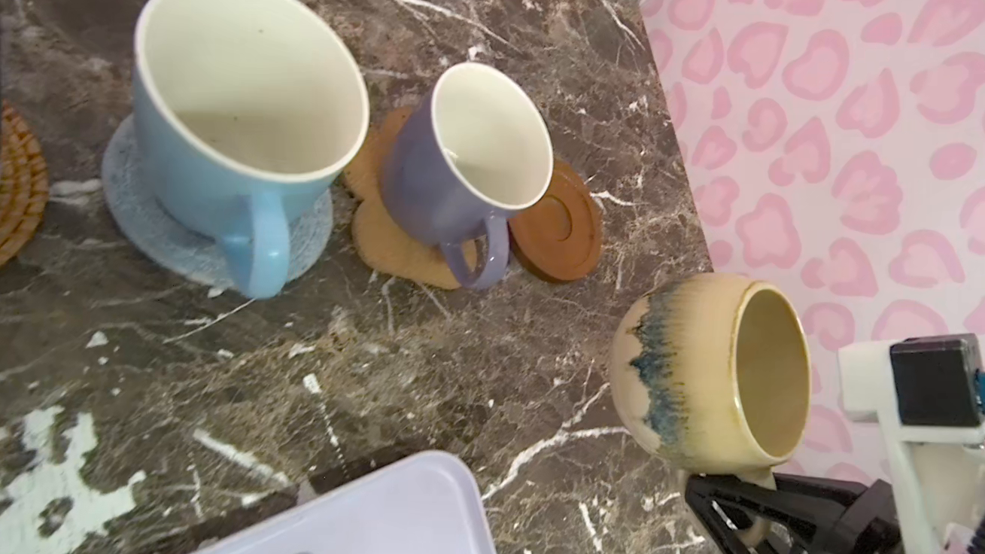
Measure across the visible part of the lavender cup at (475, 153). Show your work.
Physical size: about 11.3 cm
Edges: (429, 245), (513, 81)
Apparent size = sqrt((513 - 429)^2 + (245 - 81)^2) = 184 px
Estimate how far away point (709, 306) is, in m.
0.247
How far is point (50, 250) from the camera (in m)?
0.231
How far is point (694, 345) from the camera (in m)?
0.241
